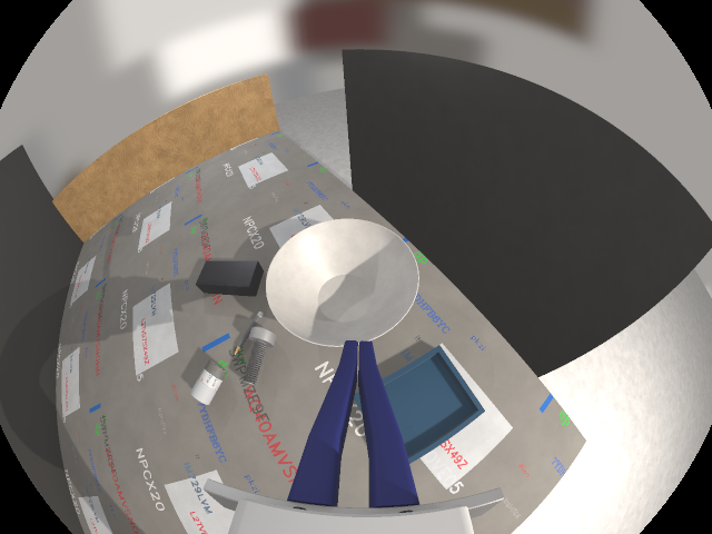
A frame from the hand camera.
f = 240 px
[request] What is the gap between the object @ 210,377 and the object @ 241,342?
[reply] About 2.4 cm.
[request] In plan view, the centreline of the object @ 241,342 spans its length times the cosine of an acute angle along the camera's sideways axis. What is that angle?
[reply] About 66 deg.
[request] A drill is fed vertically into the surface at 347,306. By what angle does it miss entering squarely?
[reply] About 0 deg.
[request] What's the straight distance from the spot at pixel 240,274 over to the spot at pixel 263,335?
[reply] About 12.7 cm.
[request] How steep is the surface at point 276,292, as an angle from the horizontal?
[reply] About 56 deg.
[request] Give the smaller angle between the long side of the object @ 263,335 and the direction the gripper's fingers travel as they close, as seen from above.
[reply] About 84 deg.
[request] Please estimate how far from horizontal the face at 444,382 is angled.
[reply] About 0 deg.
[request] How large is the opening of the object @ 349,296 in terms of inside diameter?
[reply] About 20.4 cm.
